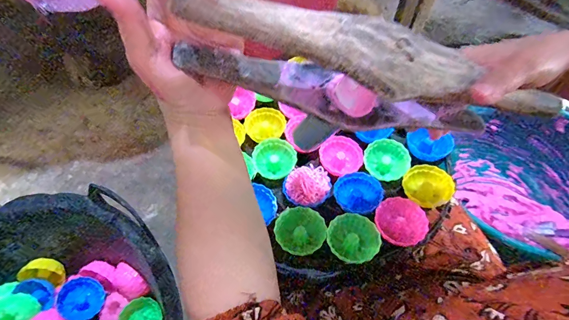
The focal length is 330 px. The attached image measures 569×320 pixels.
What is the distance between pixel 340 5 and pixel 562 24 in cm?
104.4

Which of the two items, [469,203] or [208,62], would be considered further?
[469,203]

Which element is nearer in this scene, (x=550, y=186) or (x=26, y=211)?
(x=26, y=211)

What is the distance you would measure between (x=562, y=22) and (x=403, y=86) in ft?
5.506

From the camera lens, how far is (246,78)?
0.260m

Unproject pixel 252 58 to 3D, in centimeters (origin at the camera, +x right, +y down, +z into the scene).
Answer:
(-2.6, -8.1, 26.2)

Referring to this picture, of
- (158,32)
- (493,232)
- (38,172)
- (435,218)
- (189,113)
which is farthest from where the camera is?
(38,172)

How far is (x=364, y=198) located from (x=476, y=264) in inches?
9.61

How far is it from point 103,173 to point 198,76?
80.4 cm

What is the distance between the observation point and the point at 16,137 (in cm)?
101.4

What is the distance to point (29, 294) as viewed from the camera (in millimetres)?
477

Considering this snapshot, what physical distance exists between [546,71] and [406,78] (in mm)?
119

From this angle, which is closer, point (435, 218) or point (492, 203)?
point (435, 218)

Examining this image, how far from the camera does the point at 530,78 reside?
256 millimetres

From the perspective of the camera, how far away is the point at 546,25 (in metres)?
1.423

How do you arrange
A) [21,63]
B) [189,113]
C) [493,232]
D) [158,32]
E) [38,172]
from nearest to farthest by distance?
[158,32] → [189,113] → [493,232] → [21,63] → [38,172]

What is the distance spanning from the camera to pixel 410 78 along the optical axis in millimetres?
236

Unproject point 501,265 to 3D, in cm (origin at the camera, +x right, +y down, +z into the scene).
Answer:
(35.1, 17.2, 55.3)

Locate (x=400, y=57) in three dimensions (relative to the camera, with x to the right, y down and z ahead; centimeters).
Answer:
(8.1, -7.2, 23.5)

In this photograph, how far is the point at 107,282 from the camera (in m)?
0.499

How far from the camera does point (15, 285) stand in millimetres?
480

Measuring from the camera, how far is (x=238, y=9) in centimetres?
20.1

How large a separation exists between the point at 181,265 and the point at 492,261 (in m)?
0.513
